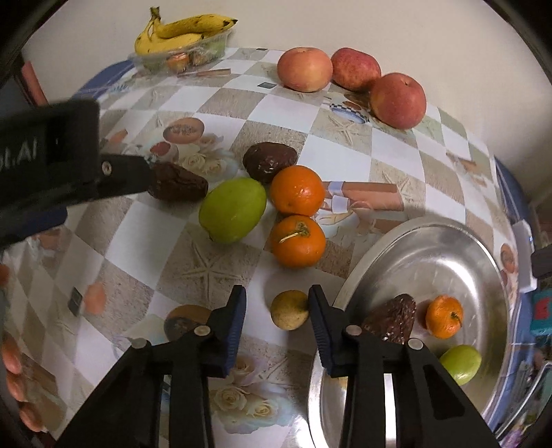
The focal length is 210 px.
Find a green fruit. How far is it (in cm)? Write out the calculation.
Pixel: (233, 209)
Edge pixels: (206, 230), (263, 187)
Size in pixels = sqrt((263 - 206)^2 + (230 - 187)^2) = 71 px
Real size: about 4.8 cm
Distance = focal length * real size / size in pixels = 210 * 4.8 / 71 = 14.2 cm
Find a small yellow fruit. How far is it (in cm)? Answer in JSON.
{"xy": [290, 305], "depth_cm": 12.5}
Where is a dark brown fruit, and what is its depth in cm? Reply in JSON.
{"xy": [265, 159], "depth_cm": 15.4}
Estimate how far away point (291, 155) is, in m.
0.164
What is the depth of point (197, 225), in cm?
16.2
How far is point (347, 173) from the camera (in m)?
0.180
